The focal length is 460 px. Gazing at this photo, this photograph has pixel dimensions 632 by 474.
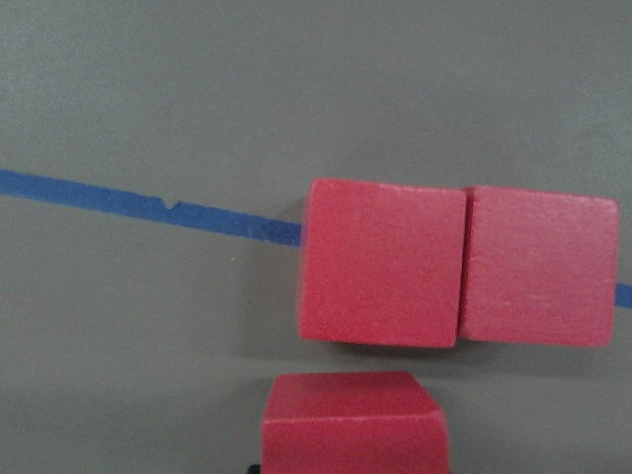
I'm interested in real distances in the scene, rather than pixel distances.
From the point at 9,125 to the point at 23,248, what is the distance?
1.95 inches

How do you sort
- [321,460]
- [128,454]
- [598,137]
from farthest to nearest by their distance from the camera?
[598,137], [128,454], [321,460]

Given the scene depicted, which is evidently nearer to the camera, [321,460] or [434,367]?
[321,460]

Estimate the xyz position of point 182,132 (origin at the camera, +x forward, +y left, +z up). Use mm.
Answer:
(190, 56, 44)

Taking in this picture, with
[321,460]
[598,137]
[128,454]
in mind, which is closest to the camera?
[321,460]

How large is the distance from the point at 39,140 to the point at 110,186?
3.3 centimetres

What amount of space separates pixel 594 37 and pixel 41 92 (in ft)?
0.792

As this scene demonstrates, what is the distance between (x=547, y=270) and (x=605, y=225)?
27 mm

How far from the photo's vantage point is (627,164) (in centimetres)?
20.9

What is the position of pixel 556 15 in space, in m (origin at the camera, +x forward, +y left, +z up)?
(0.206, -0.109, 0.101)

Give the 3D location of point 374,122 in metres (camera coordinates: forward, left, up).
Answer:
(0.198, -0.025, 0.050)

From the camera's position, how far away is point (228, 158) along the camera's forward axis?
7.56 inches

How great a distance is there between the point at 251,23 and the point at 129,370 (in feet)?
0.503

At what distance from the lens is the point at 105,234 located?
0.187 m

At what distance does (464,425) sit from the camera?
19.8cm

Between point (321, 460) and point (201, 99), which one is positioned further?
point (201, 99)

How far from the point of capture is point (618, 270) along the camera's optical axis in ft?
0.671

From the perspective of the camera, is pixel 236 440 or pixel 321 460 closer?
pixel 321 460

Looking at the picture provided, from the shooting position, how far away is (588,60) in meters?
0.207

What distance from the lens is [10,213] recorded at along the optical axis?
0.601 ft

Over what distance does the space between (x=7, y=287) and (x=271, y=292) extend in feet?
0.345

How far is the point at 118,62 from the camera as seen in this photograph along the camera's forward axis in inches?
7.41

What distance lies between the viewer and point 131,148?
0.618ft
